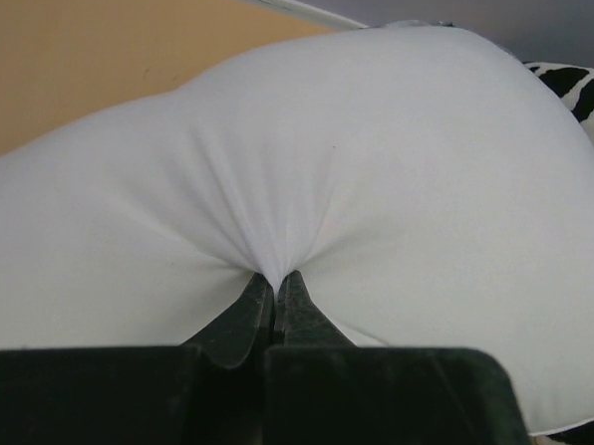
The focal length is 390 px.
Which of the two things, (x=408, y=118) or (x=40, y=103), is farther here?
(x=40, y=103)

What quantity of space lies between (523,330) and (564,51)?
2.317ft

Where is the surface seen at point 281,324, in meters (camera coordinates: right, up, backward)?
(-0.004, -0.024, -0.090)

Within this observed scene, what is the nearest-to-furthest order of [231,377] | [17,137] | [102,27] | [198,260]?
[231,377] → [198,260] → [17,137] → [102,27]

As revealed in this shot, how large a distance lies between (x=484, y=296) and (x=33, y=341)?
0.677 ft

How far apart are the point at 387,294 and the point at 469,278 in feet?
0.136

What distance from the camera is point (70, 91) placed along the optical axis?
0.452 metres

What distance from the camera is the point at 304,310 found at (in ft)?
0.324

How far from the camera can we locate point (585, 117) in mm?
572

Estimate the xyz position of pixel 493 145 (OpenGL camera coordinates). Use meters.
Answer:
(0.097, 0.038, -0.193)

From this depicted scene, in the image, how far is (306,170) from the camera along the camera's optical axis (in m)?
0.171

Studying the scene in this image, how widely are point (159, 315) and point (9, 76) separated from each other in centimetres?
43.2

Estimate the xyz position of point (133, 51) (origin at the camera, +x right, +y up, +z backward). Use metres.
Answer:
(-0.208, 0.217, -0.495)

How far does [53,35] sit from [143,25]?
0.106 m

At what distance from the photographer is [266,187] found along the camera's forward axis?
164 mm

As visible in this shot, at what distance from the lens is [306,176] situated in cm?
16.9

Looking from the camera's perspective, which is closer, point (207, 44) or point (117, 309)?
point (117, 309)

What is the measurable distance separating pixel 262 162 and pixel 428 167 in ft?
0.255

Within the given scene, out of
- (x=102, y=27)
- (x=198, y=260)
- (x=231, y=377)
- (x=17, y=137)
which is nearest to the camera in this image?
(x=231, y=377)

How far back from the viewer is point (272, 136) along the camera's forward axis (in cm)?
17.4

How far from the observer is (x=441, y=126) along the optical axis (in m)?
0.190

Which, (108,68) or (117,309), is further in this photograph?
(108,68)

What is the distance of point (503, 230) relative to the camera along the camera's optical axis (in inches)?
7.29
